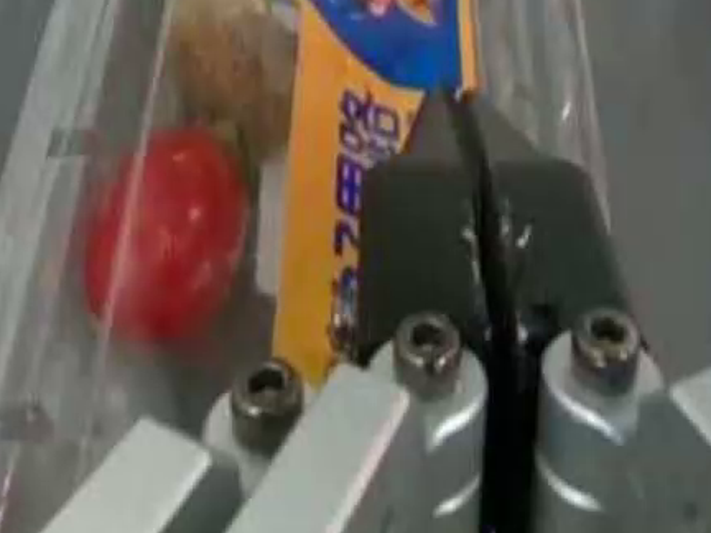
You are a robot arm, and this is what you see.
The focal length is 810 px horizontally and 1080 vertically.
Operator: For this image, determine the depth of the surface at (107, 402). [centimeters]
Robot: 14.5 cm.
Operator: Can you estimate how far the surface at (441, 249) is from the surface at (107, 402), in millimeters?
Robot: About 68 mm.
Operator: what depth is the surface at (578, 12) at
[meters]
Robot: 0.256 m or so.
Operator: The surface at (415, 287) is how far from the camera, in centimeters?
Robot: Somewhere near 10.4 cm.
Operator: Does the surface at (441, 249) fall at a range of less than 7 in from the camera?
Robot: Yes
